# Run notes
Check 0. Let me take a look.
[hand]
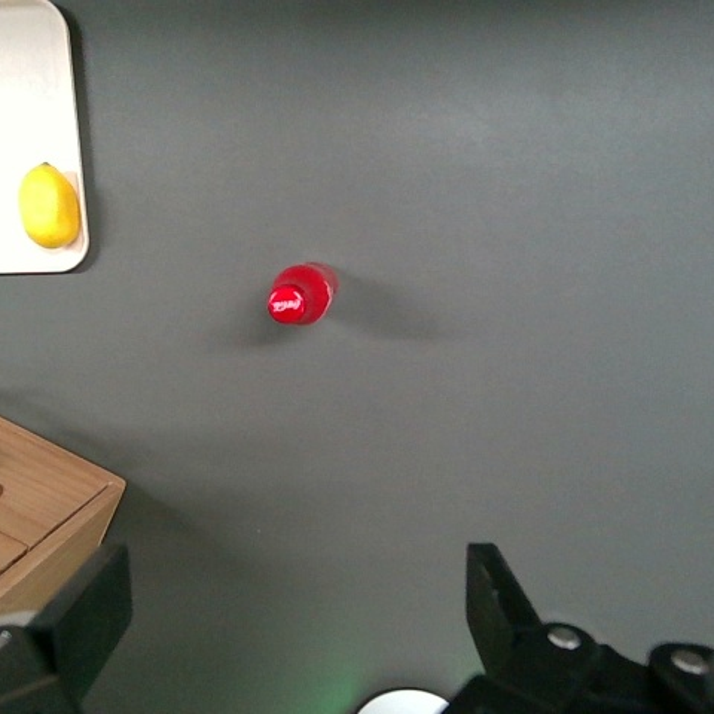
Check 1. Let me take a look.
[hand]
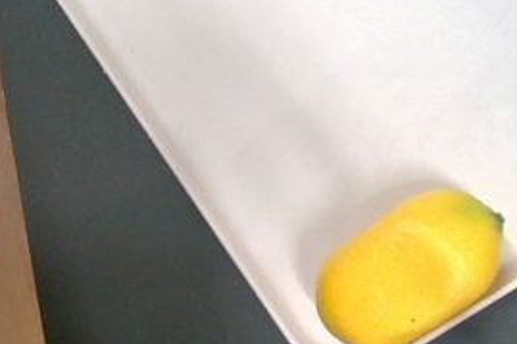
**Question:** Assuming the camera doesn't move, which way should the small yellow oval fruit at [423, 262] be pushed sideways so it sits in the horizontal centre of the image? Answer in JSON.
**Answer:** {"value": "left"}

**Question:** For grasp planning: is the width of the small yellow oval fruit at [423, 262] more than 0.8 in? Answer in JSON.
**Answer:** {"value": true}

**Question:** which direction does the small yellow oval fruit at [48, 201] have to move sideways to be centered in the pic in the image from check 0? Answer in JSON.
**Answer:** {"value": "right"}

